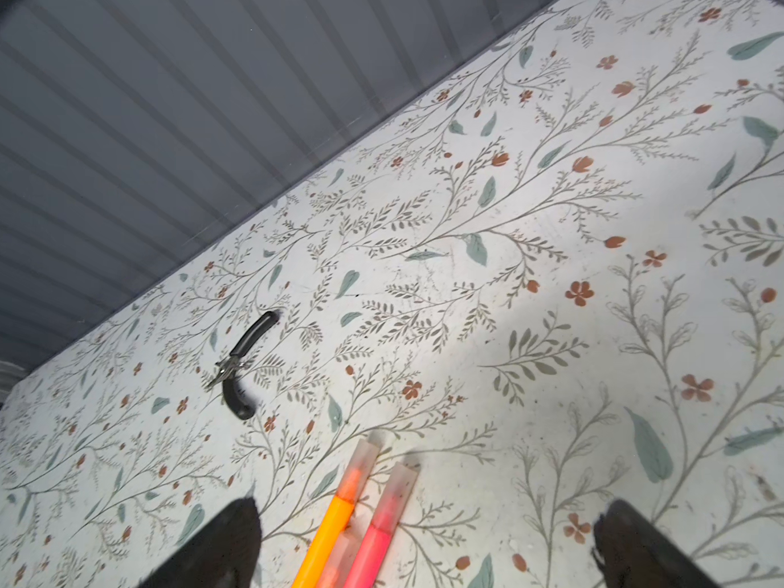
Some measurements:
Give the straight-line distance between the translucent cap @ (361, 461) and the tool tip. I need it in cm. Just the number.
16.9
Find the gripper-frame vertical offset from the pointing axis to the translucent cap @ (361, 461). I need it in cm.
down: 11.2
